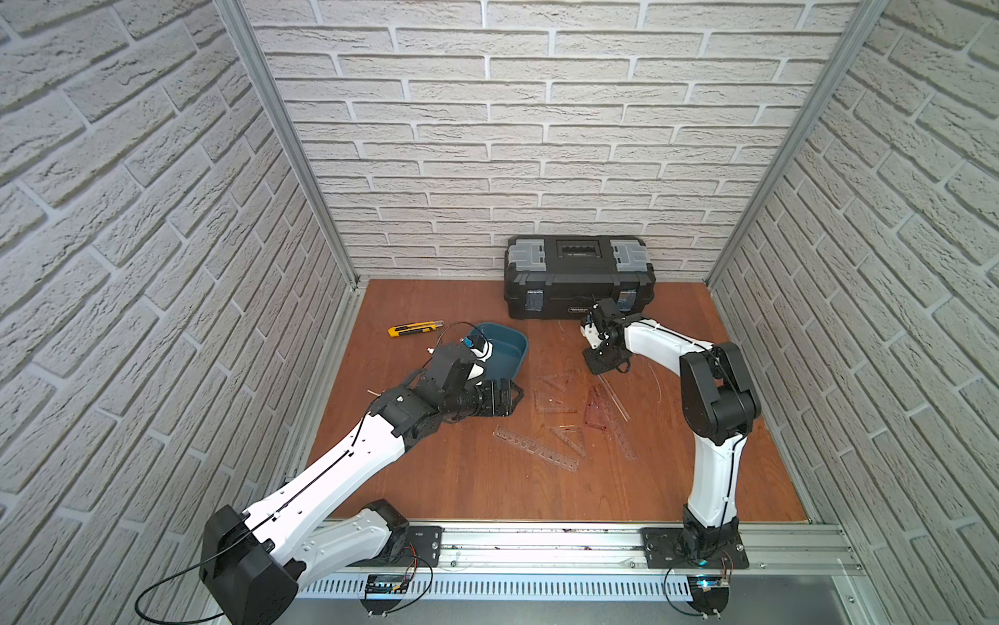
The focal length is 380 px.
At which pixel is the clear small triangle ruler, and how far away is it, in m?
(572, 437), 0.903 m
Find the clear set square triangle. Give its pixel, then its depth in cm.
(543, 403), 95.4 cm
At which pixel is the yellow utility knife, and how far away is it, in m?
(411, 327), 1.097 m
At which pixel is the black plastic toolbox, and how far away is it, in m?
(600, 277), 0.999 m
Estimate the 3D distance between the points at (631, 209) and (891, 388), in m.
0.677
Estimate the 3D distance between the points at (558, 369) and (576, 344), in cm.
10.1
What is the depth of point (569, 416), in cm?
94.0
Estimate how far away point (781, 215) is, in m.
0.954
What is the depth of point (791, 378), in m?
0.912
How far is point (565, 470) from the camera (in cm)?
85.9
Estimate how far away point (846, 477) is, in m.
0.768
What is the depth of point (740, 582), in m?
0.723
